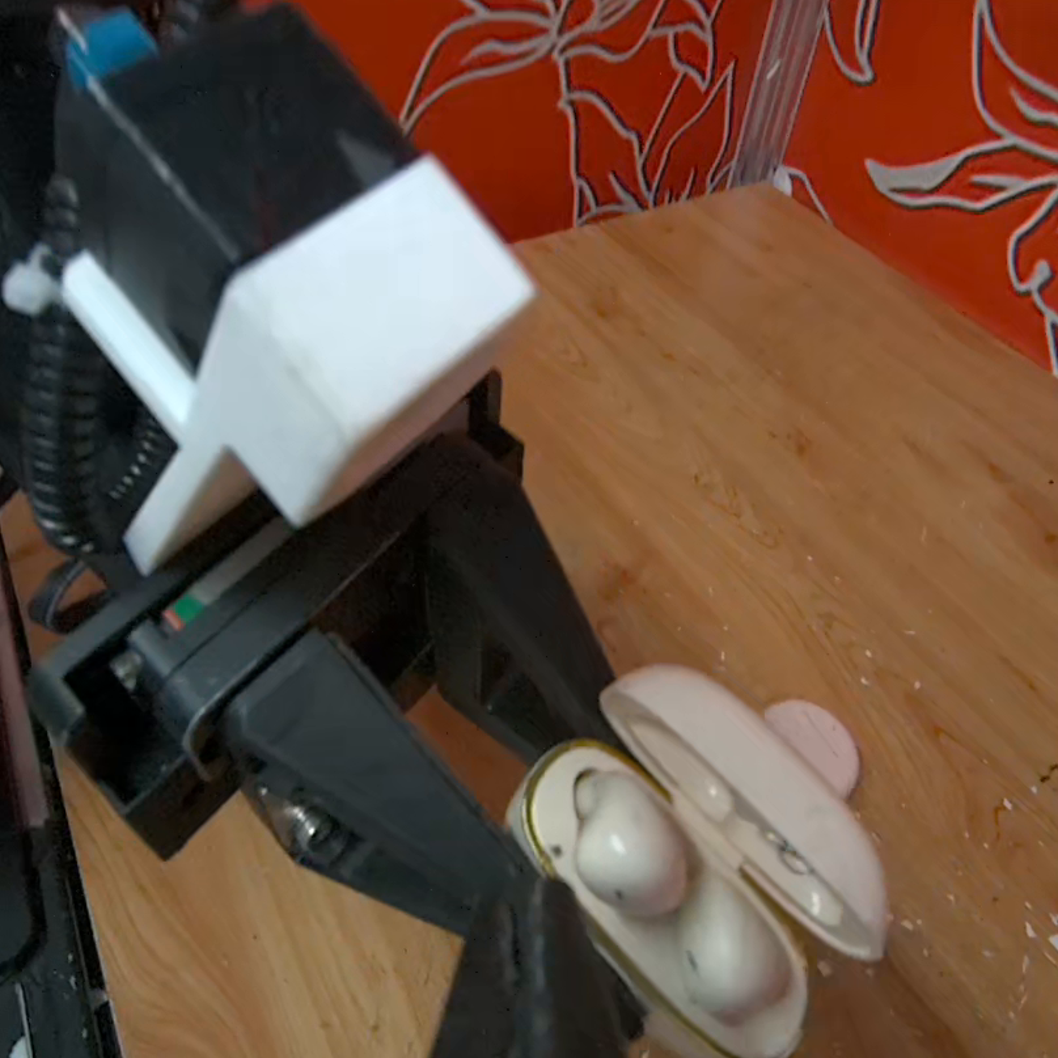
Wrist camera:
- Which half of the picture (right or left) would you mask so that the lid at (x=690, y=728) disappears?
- right
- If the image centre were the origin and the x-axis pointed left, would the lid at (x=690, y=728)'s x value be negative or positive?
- negative
